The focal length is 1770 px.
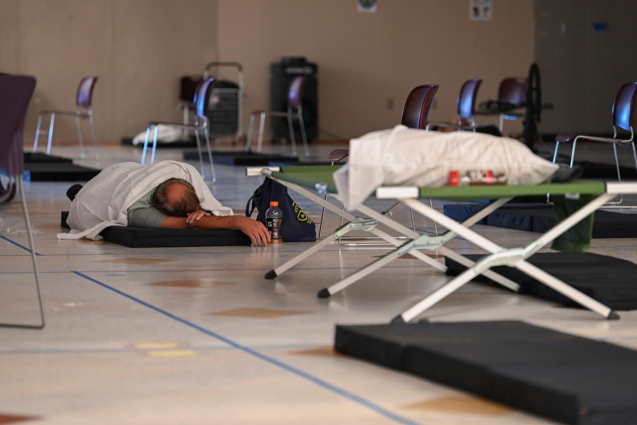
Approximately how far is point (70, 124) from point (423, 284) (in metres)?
18.8

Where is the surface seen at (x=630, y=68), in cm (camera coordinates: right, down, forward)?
(471, -217, 2666)

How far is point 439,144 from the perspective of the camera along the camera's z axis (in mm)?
4661

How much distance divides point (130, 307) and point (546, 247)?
285 cm

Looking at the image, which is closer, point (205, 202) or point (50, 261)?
point (50, 261)

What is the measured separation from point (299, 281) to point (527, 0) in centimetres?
2204

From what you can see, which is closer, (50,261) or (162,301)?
(162,301)

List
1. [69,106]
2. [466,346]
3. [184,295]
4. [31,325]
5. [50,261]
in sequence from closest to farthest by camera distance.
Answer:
1. [466,346]
2. [31,325]
3. [184,295]
4. [50,261]
5. [69,106]

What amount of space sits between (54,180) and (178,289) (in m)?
8.56

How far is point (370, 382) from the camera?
363 cm

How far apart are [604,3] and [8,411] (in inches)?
940

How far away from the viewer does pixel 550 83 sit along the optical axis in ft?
87.4

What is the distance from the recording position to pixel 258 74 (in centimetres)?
2515

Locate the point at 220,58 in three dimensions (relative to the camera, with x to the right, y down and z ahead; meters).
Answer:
(-1.38, -2.17, 24.93)

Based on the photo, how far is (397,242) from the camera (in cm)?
600

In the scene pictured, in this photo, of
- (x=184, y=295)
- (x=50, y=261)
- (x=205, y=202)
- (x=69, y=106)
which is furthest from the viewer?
(x=69, y=106)

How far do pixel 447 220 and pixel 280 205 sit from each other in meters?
3.21

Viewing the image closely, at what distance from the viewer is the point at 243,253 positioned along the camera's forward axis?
23.2ft

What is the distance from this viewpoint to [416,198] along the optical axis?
175 inches

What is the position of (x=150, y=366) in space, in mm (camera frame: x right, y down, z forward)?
(-365, 335, 3850)

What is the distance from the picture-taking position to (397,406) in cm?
333

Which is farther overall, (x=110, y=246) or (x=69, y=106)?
(x=69, y=106)

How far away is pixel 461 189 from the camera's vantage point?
14.8 ft
